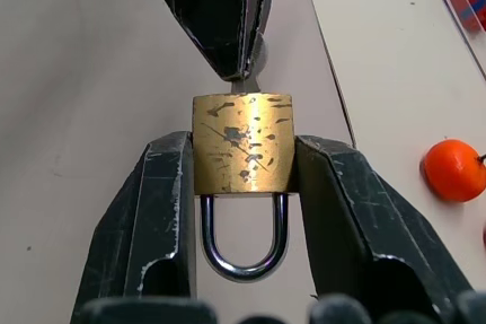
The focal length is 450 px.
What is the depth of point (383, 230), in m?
0.065
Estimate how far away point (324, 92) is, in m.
0.292
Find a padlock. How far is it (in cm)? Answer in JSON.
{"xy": [244, 138], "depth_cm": 9.7}
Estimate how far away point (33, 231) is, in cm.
17.0
